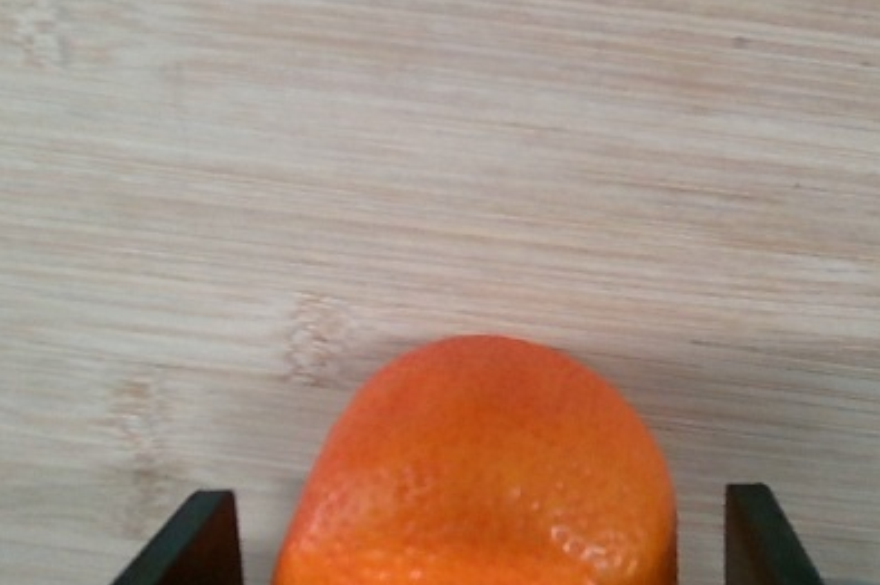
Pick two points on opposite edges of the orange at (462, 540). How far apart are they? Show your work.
True size: about 6.0 cm
Edge pixels: (284, 540), (675, 540)
Size in the image = 675 - 284 = 391 px
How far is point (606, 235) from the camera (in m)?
0.170
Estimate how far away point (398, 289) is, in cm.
17.2
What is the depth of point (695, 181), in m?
0.168
